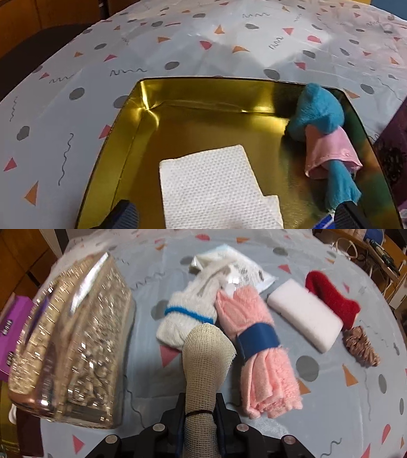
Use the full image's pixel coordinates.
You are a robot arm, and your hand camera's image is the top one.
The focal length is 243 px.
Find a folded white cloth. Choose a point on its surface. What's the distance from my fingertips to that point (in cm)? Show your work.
Where the fingertips would meet: pixel (235, 194), depth ~ 13.1 cm
Folded white cloth: pixel (218, 203), depth ~ 22.4 cm
Forward = object depth - fingertip depth = 22.4 - 13.1 = 9.3 cm
Right of the fingertips ~ -1.6 cm
Down from the fingertips ~ 3.4 cm
Straight-line distance = sqrt(forward**2 + right**2 + down**2) = sqrt(9.3**2 + (-1.6)**2 + 3.4**2) = 10.0 cm
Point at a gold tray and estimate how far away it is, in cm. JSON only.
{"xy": [119, 166], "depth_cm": 24.3}
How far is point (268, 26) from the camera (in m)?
0.524
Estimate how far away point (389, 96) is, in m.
0.420
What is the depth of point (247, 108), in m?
0.333
